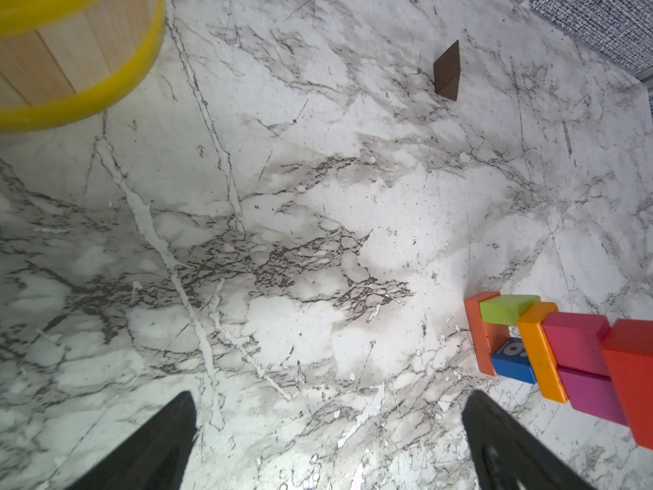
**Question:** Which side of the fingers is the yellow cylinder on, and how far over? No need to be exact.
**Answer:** It comes to 11 centimetres left.

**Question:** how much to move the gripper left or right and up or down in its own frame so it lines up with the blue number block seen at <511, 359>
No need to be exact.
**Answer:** You'd move 14 centimetres right and 8 centimetres down.

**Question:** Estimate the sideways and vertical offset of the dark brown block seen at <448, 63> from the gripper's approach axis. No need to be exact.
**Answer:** The gripper should go 11 centimetres right and 12 centimetres up.

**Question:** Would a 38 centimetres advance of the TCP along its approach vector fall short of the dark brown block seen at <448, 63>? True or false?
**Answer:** False.

